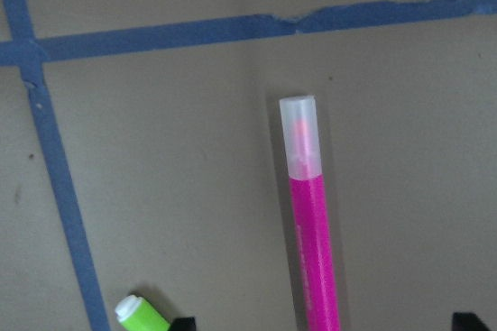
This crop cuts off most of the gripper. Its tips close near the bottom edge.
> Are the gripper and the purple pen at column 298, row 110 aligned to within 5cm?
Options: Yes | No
No
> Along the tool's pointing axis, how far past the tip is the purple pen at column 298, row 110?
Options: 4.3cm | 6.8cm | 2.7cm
2.7cm
